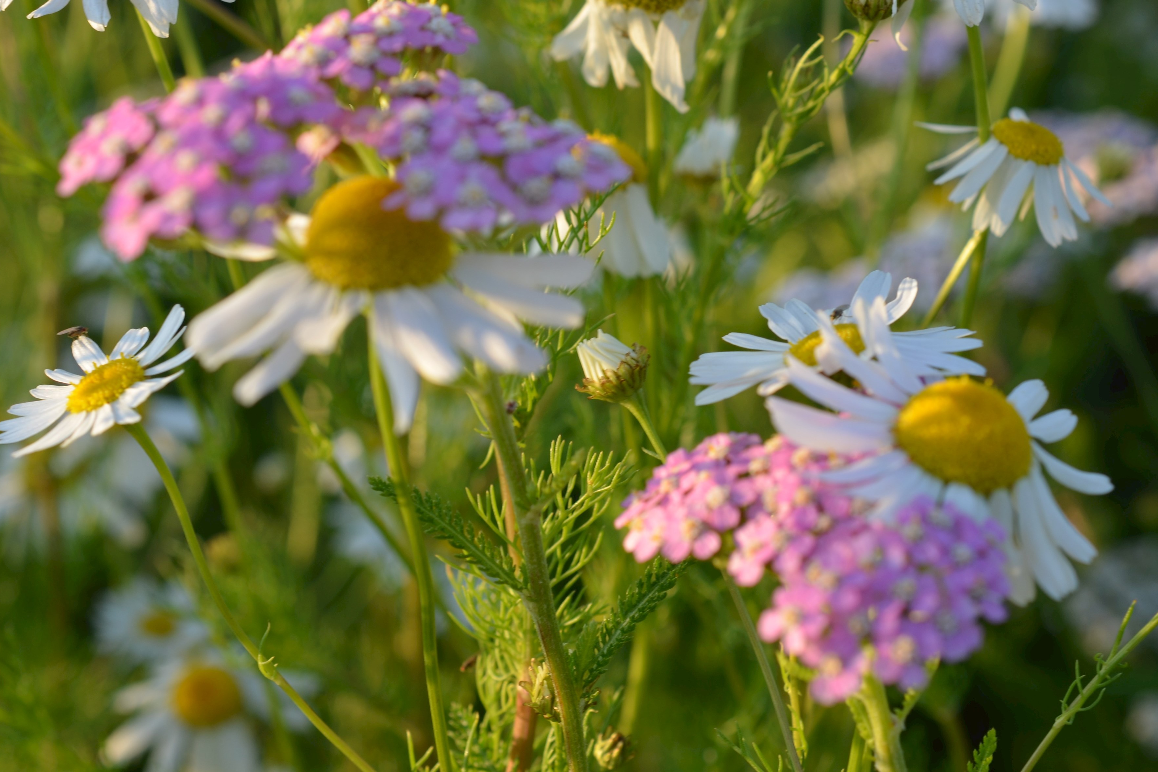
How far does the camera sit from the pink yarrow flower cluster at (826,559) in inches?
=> 5 in
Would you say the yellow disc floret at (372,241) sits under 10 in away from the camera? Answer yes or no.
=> yes
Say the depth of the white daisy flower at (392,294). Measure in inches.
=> 5 in
